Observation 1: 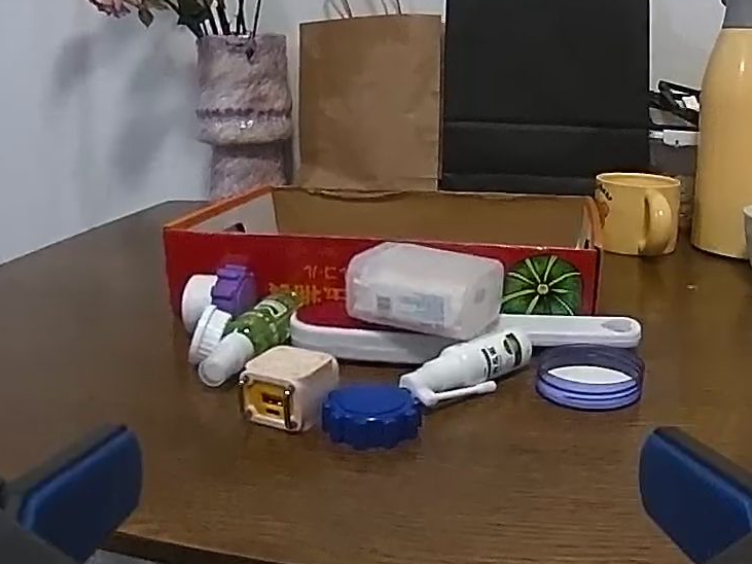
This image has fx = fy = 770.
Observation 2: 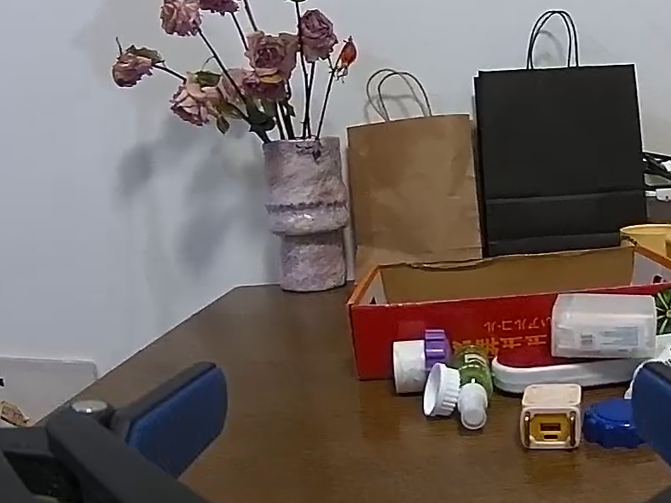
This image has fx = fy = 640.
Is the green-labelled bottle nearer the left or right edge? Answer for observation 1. left
